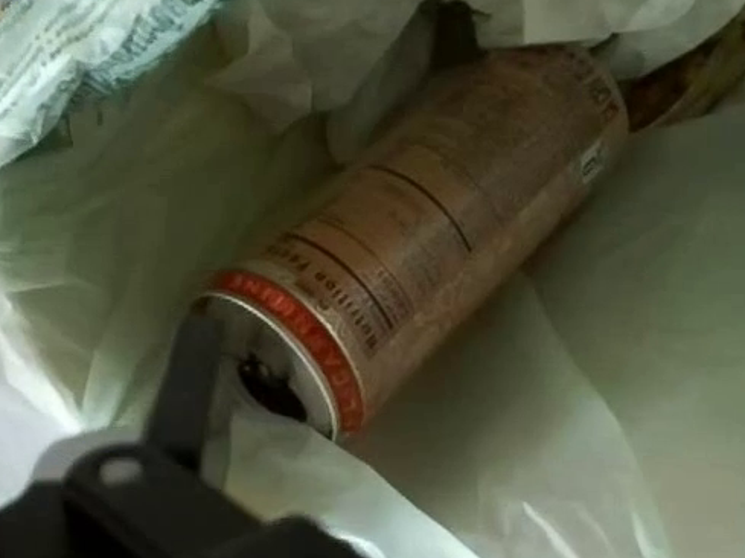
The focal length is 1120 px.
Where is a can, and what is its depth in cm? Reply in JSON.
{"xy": [340, 305], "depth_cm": 27.8}
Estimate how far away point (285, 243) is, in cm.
29.1
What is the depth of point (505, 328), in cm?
32.6
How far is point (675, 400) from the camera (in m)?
0.284
